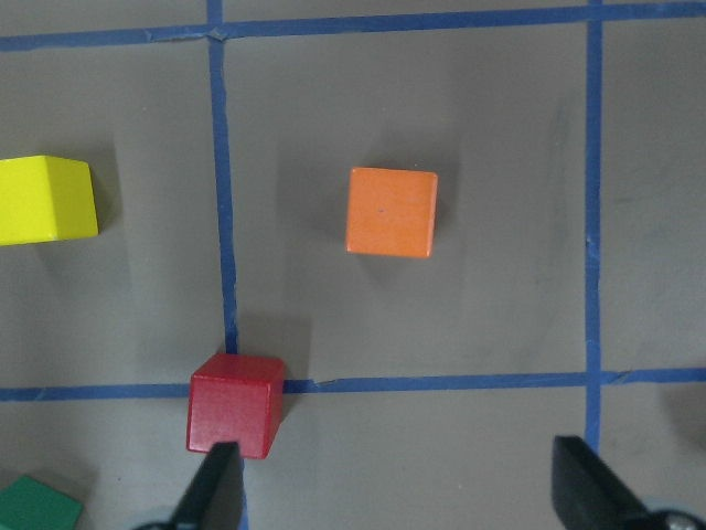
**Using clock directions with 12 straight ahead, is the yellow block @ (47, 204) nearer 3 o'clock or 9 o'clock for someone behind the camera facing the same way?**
9 o'clock

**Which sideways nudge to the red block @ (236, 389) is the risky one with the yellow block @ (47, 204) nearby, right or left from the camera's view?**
left

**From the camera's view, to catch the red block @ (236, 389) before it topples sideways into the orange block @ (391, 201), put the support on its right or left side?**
right

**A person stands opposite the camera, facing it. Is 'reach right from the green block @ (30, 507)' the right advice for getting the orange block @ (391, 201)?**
no

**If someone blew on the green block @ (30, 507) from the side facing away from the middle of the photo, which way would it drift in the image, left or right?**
right

